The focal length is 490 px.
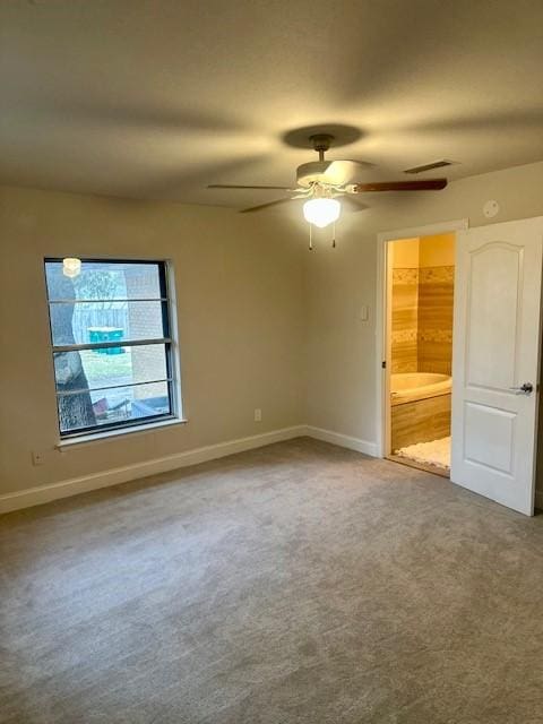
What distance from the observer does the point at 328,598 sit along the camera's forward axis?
8.24ft

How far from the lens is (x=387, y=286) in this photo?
14.4ft

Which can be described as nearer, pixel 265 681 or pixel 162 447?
pixel 265 681

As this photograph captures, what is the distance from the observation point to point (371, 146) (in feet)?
9.05

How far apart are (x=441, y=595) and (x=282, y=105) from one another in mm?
2495

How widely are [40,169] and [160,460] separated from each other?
2537mm

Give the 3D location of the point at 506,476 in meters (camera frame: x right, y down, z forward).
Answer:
(1.69, 0.83, 3.51)

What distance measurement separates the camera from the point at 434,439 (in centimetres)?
513

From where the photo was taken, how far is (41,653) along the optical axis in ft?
7.15

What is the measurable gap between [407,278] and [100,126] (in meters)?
4.58

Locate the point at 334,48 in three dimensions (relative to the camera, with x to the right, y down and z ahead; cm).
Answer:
(21, -105, 163)

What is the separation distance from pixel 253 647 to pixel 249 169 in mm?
2722

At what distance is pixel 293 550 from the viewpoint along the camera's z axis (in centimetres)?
300

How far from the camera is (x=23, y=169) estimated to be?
3053mm

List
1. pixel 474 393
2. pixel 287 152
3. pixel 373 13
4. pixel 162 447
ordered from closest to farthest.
1. pixel 373 13
2. pixel 287 152
3. pixel 474 393
4. pixel 162 447

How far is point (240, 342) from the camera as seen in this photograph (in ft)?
15.9

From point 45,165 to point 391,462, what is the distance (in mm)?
3612

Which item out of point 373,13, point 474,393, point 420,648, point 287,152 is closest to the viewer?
point 373,13

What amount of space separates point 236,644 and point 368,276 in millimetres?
3282

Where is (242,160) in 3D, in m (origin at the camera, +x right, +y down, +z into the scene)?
(-0.17, -1.22, 2.95)

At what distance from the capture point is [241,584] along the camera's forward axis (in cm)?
266

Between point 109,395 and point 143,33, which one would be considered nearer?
point 143,33

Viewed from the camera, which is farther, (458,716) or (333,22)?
(458,716)
